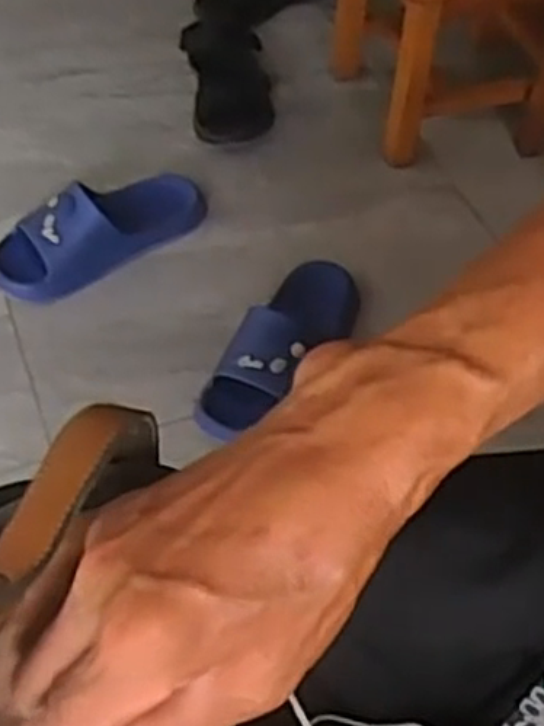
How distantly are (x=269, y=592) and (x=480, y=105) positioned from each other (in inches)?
47.42

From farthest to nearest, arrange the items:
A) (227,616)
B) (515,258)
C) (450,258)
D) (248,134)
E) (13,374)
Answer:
1. (248,134)
2. (450,258)
3. (13,374)
4. (515,258)
5. (227,616)

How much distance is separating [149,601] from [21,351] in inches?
35.66

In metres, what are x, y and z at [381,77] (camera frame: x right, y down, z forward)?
(0.161, -0.421, 1.497)

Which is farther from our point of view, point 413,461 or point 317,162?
point 317,162

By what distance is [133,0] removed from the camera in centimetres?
164.6

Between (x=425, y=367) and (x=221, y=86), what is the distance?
3.739 ft

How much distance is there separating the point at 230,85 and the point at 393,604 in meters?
1.08

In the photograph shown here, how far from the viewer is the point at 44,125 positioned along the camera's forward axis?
4.581 ft

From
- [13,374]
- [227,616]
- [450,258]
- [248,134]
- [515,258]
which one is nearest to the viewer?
[227,616]

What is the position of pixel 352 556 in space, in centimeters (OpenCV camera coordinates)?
(2.5, 5.9, 29.9)

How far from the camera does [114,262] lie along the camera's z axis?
1.21m

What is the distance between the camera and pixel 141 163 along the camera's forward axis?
1346mm

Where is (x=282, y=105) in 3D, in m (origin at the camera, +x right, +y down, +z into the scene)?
(0.014, -0.363, 1.420)

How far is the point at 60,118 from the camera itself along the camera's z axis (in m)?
1.41

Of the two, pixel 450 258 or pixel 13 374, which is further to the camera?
pixel 450 258

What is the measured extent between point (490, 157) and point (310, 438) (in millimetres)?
1126

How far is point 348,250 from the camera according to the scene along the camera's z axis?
1229 mm

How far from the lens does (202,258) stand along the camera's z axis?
4.079 ft

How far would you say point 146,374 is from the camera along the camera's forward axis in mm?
1130

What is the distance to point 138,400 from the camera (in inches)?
43.50

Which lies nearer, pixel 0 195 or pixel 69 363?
pixel 69 363

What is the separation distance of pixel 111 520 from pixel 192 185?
103.5 centimetres
